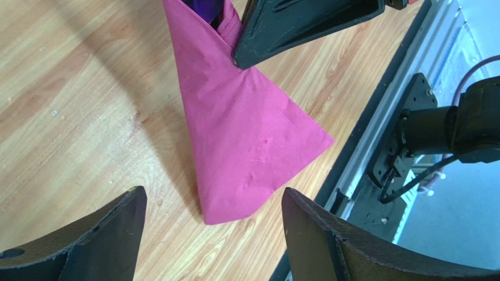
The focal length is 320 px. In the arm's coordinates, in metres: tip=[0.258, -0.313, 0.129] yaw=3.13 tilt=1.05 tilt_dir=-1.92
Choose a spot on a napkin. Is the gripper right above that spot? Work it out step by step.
Napkin: at (243, 132)
Going straight down, the gripper lands at: (138, 190)
Error right in the image ~ 0.054 m
Error up in the image ~ 0.043 m
Image right, in the arm's axes = (cos(yaw), sin(yaw)) = (cos(3.13), sin(3.13)) = (-1.000, 0.012)
Image up, in the arm's axes = (-sin(yaw), cos(yaw)) = (-0.012, -1.000)
Move = error right * image right + error up * image up = 0.054 * (-1.000, 0.012) + 0.043 * (-0.012, -1.000) = (-0.055, -0.042) m
Goal = tip + move = (0.258, -0.313) + (-0.055, -0.042) = (0.203, -0.355) m
Length of the move = sqrt((-0.055)**2 + (-0.042)**2) = 0.069 m
Lined up (within 0.02 m)? 0.069 >= 0.02, so no
